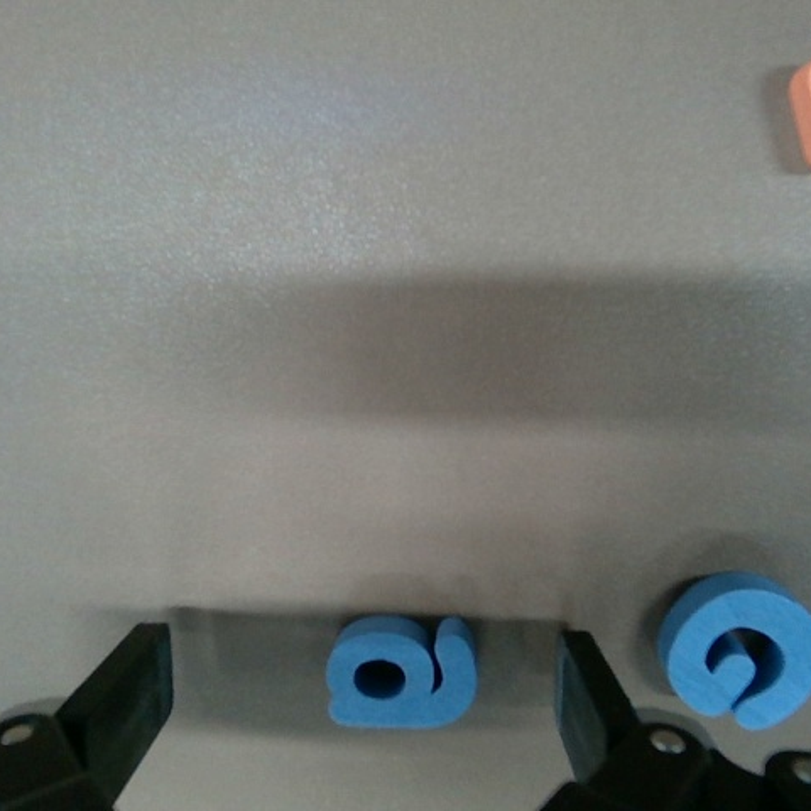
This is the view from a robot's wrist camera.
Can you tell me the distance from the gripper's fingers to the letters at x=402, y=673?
1.7 cm

